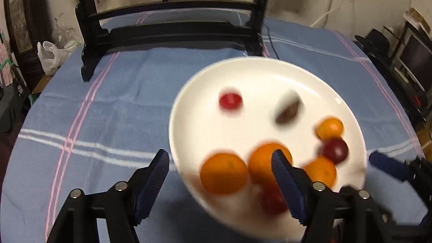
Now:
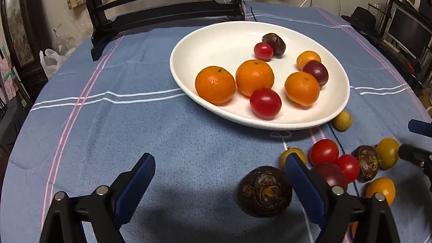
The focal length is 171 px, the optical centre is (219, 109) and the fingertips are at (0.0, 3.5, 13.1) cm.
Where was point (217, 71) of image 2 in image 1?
[227, 164]
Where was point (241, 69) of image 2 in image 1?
[255, 155]
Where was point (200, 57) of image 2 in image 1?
[206, 116]
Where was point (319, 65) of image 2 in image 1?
[341, 144]
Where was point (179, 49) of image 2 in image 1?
[181, 103]
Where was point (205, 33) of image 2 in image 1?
[215, 75]
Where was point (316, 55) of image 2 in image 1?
[339, 123]
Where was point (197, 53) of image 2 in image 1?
[203, 109]
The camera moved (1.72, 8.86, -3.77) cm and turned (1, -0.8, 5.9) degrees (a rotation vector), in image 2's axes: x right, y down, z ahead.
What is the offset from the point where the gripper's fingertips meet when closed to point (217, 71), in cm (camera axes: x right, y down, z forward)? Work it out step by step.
Match in image 1: (227, 164)
Lens distortion: small
Without the rotation = (227, 164) rotated by (-1, 0.8, -5.9) degrees = (235, 166)
Disparity in y = 166 - 71 = 95 px
Pixels from centre = 166 - 109 = 57 px
Depth = (focal length * move down - pixels from centre * move ahead) / disparity = (171 * 8.86 - 57 * (-3.77)) / 95 = (1515.06 - (-214.89)) / 95 = 1729.95 / 95 = 18.2 cm
Right of the camera = (x - centre x) * depth / focal length = (217 - 219) * 18.2 / 171 = -0.2 cm
Down from the camera = (y - centre y) * depth / focal length = (71 - 109) * 18.2 / 171 = -4.0 cm
Offset = (right, down, depth) - fingertips = (-0.2, -4.0, 18.2) - (0.0, 3.5, 13.1) = (-0.2, -7.5, 5.1) cm
Would the fingertips close on that exact spot? no
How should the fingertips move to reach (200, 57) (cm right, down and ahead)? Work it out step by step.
Match in image 1: (206, 116)
Lens distortion: small
Without the rotation = (206, 116) rotated by (-1, 0.8, -5.9) degrees = (209, 120)
Disparity in y = 120 - 57 = 63 px
Pixels from centre = 120 - 109 = 11 px
Depth = (focal length * move down - pixels from centre * move ahead) / disparity = (171 * 8.86 - 11 * (-3.77)) / 63 = (1515.06 - (-41.47)) / 63 = 1556.53 / 63 = 24.7 cm
Right of the camera ≈ -2.9 cm
Down from the camera ≈ -7.7 cm
Offset = (right, down, depth) - fingertips = (-2.9, -7.7, 24.7) - (0.0, 3.5, 13.1) = (-2.9, -11.2, 11.6) cm
Would the fingertips close on that exact spot? no
